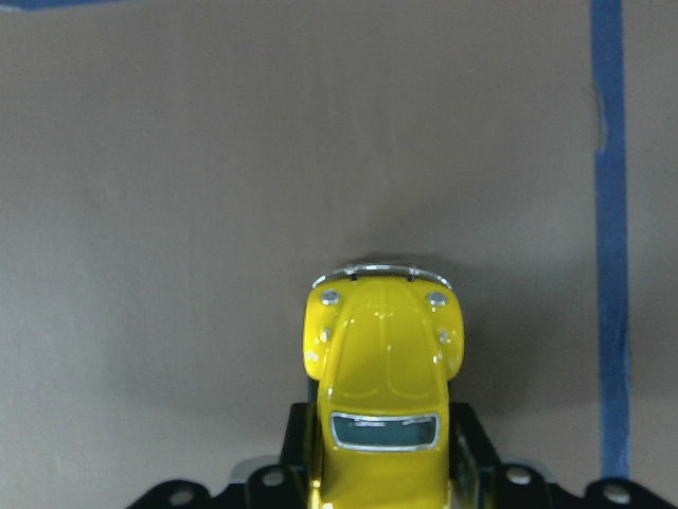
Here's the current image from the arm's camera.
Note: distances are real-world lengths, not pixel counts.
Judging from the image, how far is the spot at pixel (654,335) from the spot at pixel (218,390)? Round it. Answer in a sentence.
The spot at pixel (654,335) and the spot at pixel (218,390) sit about 6 in from each other.
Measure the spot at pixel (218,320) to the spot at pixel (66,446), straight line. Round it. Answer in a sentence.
The spot at pixel (66,446) lies at a distance from the spot at pixel (218,320) of about 3 in.
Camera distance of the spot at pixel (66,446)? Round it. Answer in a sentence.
As far as I can tell, the spot at pixel (66,446) is 7 in from the camera.
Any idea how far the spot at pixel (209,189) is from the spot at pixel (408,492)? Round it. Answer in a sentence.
The spot at pixel (408,492) lies at a distance from the spot at pixel (209,189) of about 4 in.
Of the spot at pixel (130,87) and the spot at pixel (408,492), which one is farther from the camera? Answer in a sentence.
Of the spot at pixel (408,492) and the spot at pixel (130,87), the more distant from the viewpoint is the spot at pixel (130,87).
